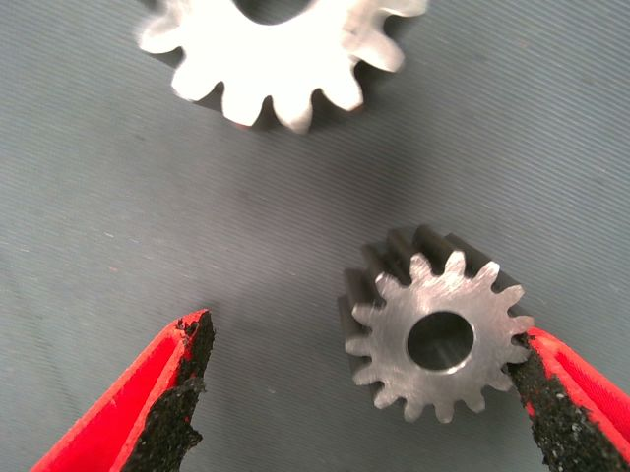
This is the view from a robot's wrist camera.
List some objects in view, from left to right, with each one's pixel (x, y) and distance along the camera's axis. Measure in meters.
- metal gear: [320, 46]; 0.066 m
- metal gear: [374, 329]; 0.080 m

